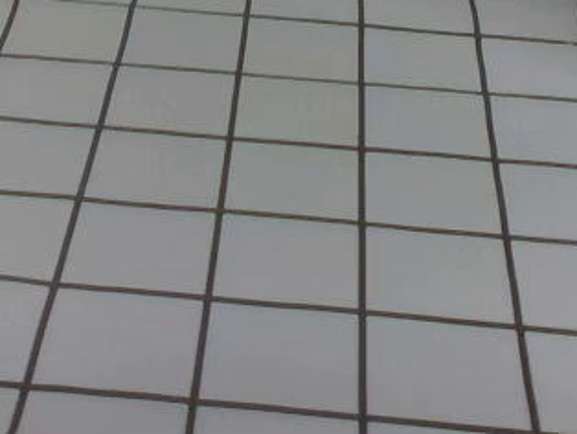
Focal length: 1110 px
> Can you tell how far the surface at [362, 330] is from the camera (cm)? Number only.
32.6
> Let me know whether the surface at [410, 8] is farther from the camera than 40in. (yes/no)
no
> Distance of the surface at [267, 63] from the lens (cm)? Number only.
41.2
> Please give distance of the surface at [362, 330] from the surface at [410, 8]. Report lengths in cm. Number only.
17.0
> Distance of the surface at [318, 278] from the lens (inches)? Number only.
13.3
